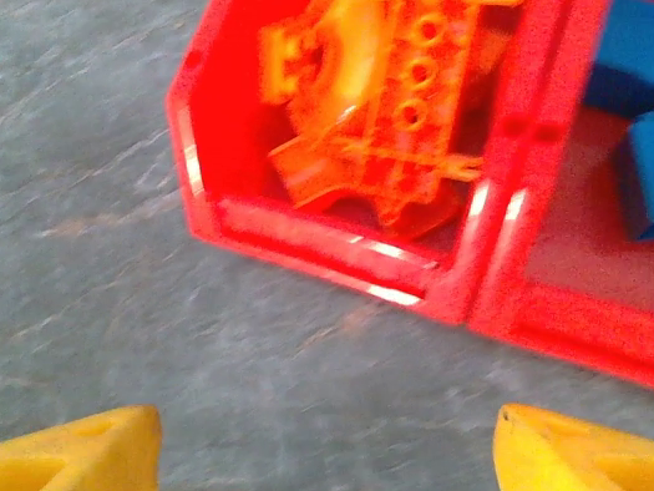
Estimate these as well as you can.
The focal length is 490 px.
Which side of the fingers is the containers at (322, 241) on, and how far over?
Left 0.2 cm
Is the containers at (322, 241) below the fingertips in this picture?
No
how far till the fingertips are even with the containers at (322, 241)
About 10.1 cm
